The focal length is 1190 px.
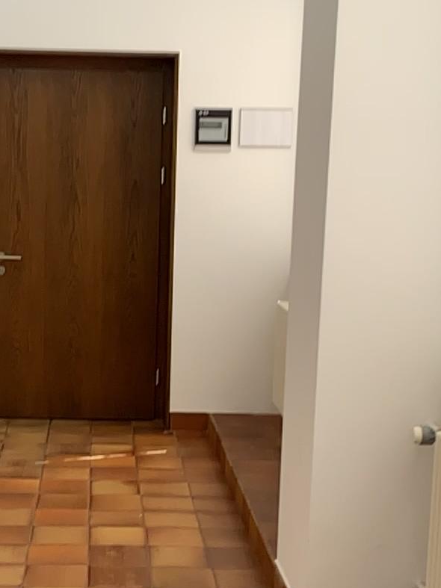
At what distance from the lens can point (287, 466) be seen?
12.9 ft

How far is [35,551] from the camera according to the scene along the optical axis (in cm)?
479

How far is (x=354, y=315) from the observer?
3847 mm

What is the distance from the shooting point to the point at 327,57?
3831 mm

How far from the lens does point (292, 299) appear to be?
3989 millimetres
